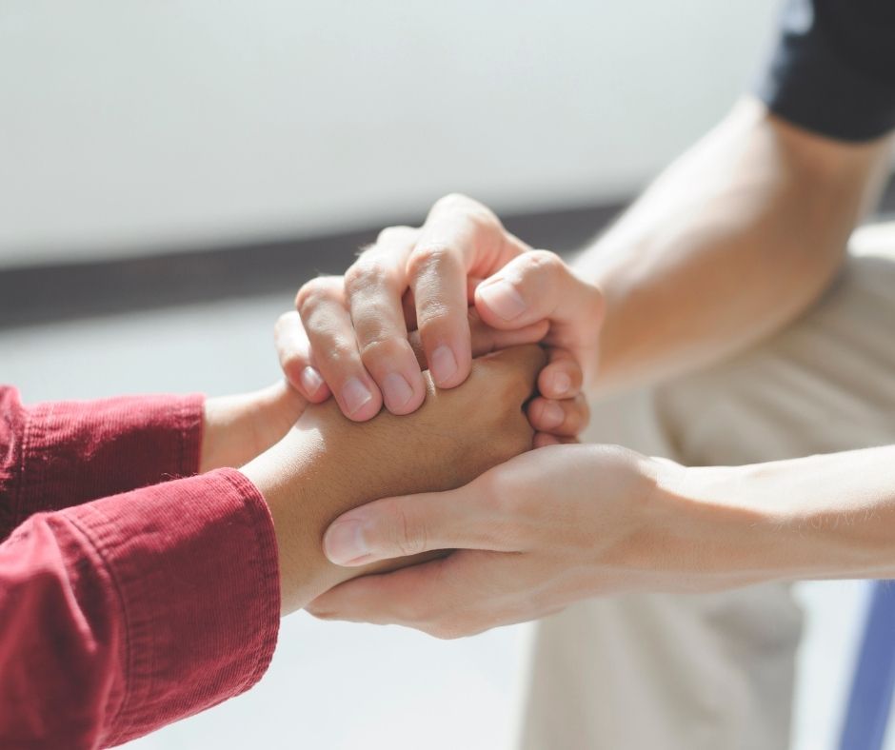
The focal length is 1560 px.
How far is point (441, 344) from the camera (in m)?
0.722
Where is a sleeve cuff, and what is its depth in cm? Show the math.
Pixel: (188, 593)
Opposite edges: (180, 717), (193, 477)
Size in pixels = sqrt((193 - 180)^2 + (717 - 477)^2) = 240 px
Real size ≈ 9.5 cm
Depth = focal length * real size / size in pixels = 1560 * 9.5 / 240 = 61.8 cm
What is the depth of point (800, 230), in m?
0.908
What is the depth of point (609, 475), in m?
0.682
